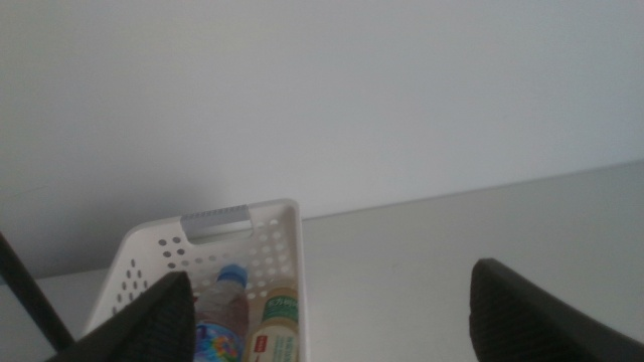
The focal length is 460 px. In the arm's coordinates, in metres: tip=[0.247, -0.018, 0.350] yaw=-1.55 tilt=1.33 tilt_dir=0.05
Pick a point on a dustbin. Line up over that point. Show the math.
Dustbin: at (289, 226)
Where the gripper would land: below the picture
Offset right in the picture ≈ -0.068 m
Offset up in the picture ≈ 0.290 m
Picture right, in the arm's axes = (cos(yaw), sin(yaw)) = (cos(-1.55), sin(-1.55)) = (0.021, -1.000)
Picture up, in the arm's axes = (-sin(yaw), cos(yaw)) = (1.000, 0.021)
Move = offset right × picture right + offset up × picture up = -0.068 × (0.021, -1.000) + 0.290 × (1.000, 0.021) = (0.289, 0.074) m
New position = tip + move = (0.247, -0.018) + (0.289, 0.074) = (0.536, 0.056) m
Length of the move = √(0.289² + 0.074²) = 0.298 m
Lined up before moving (within 0.02 m)? 0.298 ≥ 0.02, so no
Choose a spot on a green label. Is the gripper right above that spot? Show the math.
Green label: at (280, 307)
Where the gripper would land: below the picture
Offset right in the picture ≈ -0.082 m
Offset up in the picture ≈ 0.223 m
Picture right, in the arm's axes = (cos(yaw), sin(yaw)) = (cos(-1.55), sin(-1.55)) = (0.021, -1.000)
Picture up, in the arm's axes = (-sin(yaw), cos(yaw)) = (1.000, 0.021)
Move = offset right × picture right + offset up × picture up = -0.082 × (0.021, -1.000) + 0.223 × (1.000, 0.021) = (0.221, 0.087) m
New position = tip + move = (0.247, -0.018) + (0.221, 0.087) = (0.468, 0.069) m
Length of the move = √(0.221² + 0.087²) = 0.238 m
Lined up (within 0.02 m)? 0.238 ≥ 0.02, so no
